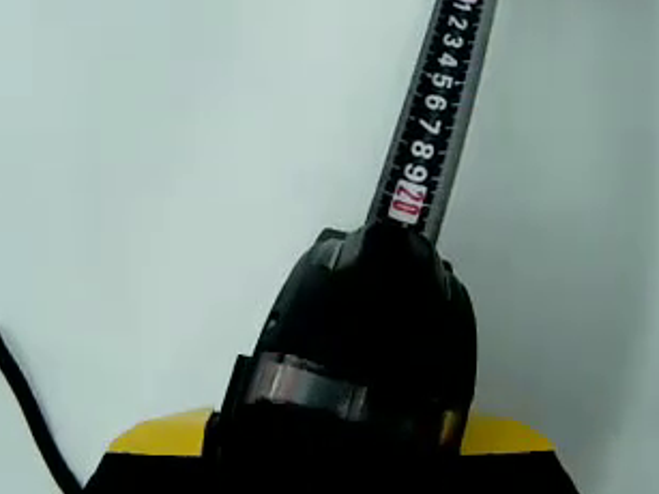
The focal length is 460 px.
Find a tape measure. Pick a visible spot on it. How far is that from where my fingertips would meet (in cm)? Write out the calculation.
Where the fingertips would meet: pixel (361, 406), depth ≈ 11.6 cm
Tape measure: pixel (421, 164), depth ≈ 16.3 cm
Ahead = object depth - fingertip depth = 16.3 - 11.6 = 4.7 cm
Right of the fingertips ≈ 2.3 cm
Down from the fingertips ≈ -6.9 cm
Straight-line distance = √(ahead² + right² + down²) = √(4.7² + 2.3² + (-6.9)²) = 8.7 cm
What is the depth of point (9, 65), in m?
0.184
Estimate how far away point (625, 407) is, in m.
0.147
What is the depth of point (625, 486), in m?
0.137
